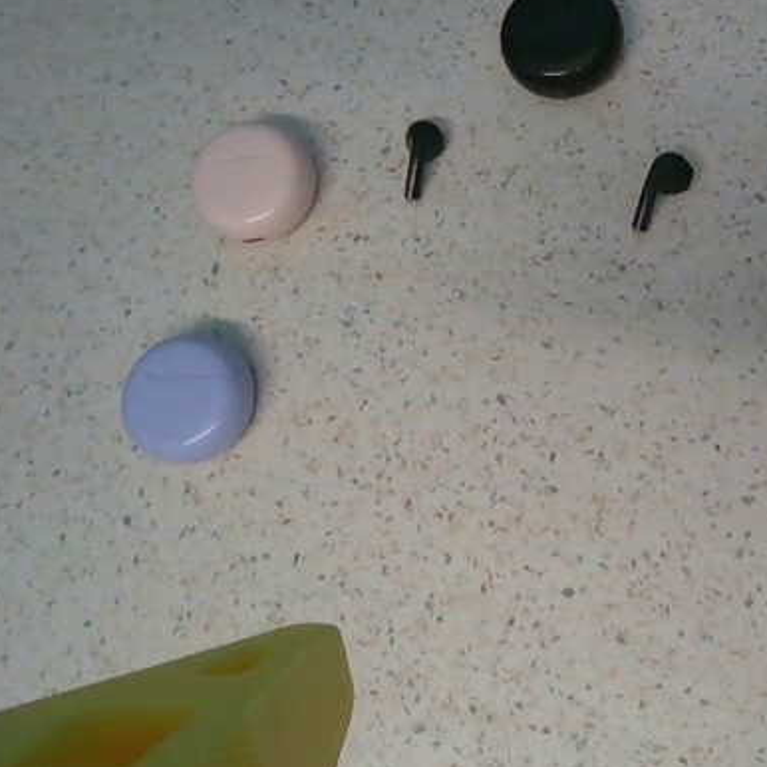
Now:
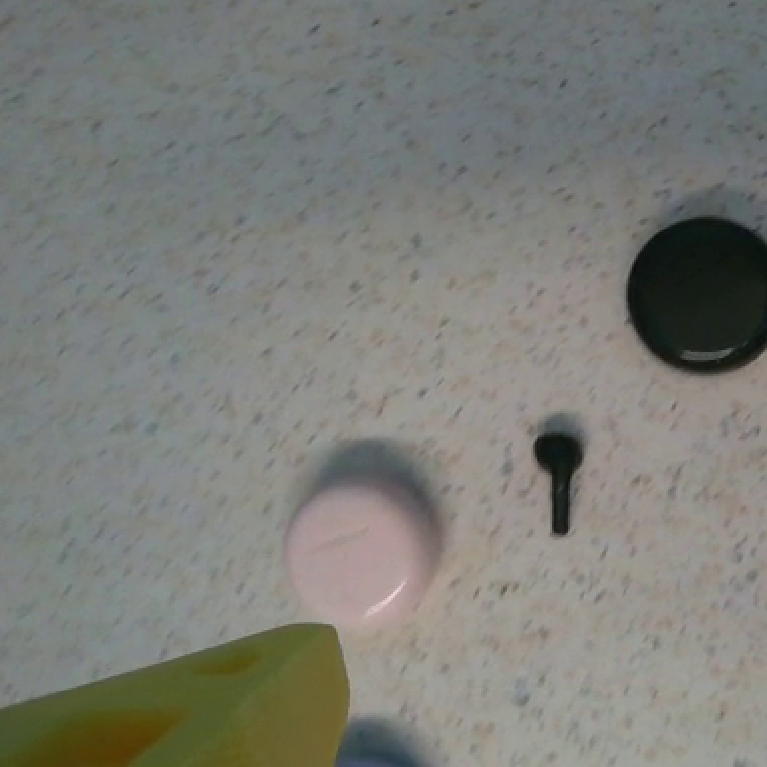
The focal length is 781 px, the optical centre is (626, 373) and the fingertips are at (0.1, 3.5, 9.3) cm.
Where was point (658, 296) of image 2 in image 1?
[521, 25]
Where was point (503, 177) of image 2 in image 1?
out of view
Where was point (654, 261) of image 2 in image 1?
[526, 3]
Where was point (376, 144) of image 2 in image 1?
out of view
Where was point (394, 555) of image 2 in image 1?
[276, 180]
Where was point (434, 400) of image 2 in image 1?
[344, 94]
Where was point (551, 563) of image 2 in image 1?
[399, 224]
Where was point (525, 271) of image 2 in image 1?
[438, 12]
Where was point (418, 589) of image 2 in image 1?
[290, 219]
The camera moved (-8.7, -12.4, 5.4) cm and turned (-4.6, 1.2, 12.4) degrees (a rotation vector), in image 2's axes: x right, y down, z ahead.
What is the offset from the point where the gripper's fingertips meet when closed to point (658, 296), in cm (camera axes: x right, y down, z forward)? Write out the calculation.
In image 1: (521, 25)
Lens distortion: small
Without the rotation = (521, 25) rotated by (4.6, -1.2, -12.4) degrees = (417, -20)
Parallax in y = -20 - 296 = -316 px
Pixels from centre = -20 - 373 = -393 px
Depth = (focal length * move down - pixels from centre * move ahead) / parallax = (781 * (-12.4) - (-393) * 5.4) / (-316) = (-9684.4 - (-2122.2)) / (-316) = -7562.2 / (-316) = 23.9 cm
Right of the camera = (x - centre x) * depth / focal length = (658 - 626) * 23.9 / 781 = 1.0 cm
Down from the camera = (y - centre y) * depth / focal length = (296 - 373) * 23.9 / 781 = -2.4 cm
Offset = (right, down, depth) - fingertips = (1.0, -2.4, 23.9) - (0.1, 3.5, 9.3) = (0.9, -5.9, 14.6) cm
Between the fingers? no
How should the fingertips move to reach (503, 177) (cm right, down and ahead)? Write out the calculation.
In image 1: out of view, so can't triangulate
Estimated depth: about 26.7 cm
Right of the camera = (x - centre x) * depth / focal length = (503 - 626) * 26.7 / 781 = -4.2 cm
Down from the camera = (y - centre y) * depth / focal length = (177 - 373) * 26.7 / 781 = -6.7 cm
Offset = (right, down, depth) - fingertips = (-4.2, -6.7, 26.7) - (0.1, 3.5, 9.3) = (-4.3, -10.2, 17.4) cm
Between the fingers? no
